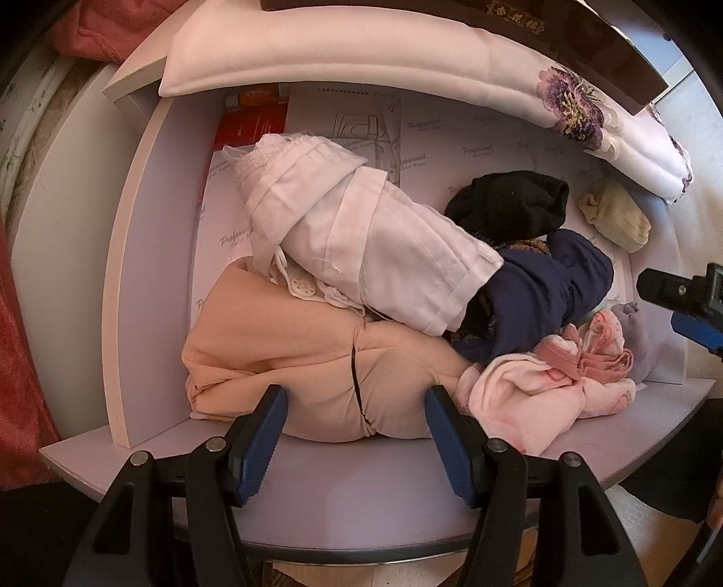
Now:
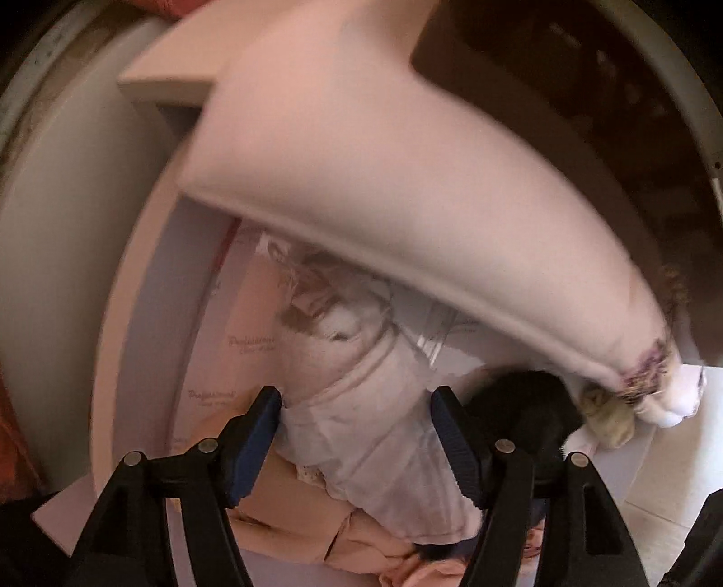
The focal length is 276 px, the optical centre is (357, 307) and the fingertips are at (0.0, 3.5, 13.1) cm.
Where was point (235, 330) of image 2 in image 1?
[224, 231]
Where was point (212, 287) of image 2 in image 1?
[200, 212]
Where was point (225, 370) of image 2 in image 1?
[221, 265]
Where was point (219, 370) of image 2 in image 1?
[217, 267]
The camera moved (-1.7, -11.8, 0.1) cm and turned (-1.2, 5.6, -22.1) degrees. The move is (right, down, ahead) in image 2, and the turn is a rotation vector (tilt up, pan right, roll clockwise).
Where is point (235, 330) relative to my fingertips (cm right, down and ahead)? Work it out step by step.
Same point in image 1: (224, 231)
Lens distortion: too large to triangulate
Depth by eye ≈ 17.1 cm
Right of the camera ≈ -8.1 cm
Down from the camera ≈ 1.5 cm
From the fingertips = (right, down, depth) − fingertips = (-8.1, 1.5, 17.1) − (0.0, 3.5, 13.1) = (-8.1, -2.0, 4.0) cm
Would the fingertips close on that exact spot? no
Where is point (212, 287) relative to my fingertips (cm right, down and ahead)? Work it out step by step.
Same point in image 1: (200, 212)
Lens distortion: too large to triangulate
Depth by eye ≈ 17.1 cm
Right of the camera ≈ -9.9 cm
Down from the camera ≈ -1.4 cm
From the fingertips = (right, down, depth) − fingertips = (-9.9, -1.4, 17.1) − (0.0, 3.5, 13.1) = (-9.9, -4.9, 4.0) cm
Would the fingertips close on that exact spot? no
